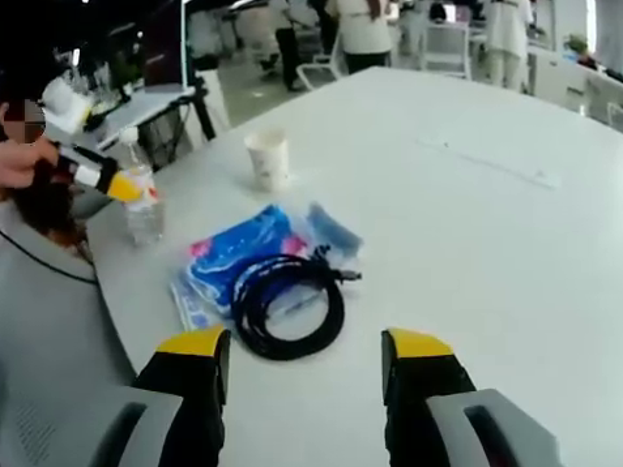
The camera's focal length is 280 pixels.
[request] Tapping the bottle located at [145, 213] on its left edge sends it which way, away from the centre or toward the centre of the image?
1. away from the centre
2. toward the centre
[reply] 2. toward the centre
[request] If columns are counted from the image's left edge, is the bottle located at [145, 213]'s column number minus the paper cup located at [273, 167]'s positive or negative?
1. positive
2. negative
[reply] 2. negative
